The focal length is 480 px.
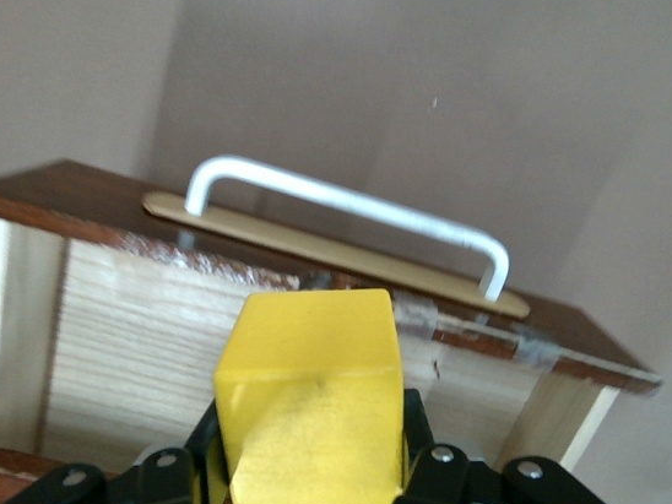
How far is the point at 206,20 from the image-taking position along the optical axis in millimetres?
327

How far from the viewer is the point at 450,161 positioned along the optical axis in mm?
367

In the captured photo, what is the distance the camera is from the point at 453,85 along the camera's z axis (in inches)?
13.57

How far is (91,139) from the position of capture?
0.357m

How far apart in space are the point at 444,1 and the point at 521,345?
0.796ft

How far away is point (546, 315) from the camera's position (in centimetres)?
25.7

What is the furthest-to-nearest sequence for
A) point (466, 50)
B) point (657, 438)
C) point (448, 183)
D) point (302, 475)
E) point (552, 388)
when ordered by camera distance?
point (657, 438) > point (448, 183) > point (466, 50) > point (552, 388) > point (302, 475)

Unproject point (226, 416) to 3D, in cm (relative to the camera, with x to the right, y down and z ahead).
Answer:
(-2.8, 4.3, 12.5)

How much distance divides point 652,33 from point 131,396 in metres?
0.438

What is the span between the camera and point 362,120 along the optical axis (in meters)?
0.355

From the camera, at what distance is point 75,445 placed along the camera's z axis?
315mm

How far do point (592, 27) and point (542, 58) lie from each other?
0.040 meters

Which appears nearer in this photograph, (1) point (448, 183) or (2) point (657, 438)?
(1) point (448, 183)

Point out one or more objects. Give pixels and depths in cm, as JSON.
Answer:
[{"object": "handle", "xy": [346, 206], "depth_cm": 23.1}, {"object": "yellow block", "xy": [309, 402], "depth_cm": 12.2}]

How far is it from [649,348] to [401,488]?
0.413 metres

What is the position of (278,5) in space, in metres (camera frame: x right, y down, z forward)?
(-0.039, -0.171, 0.324)

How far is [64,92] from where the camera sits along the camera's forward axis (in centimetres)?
34.4

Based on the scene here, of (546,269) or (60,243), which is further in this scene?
(546,269)
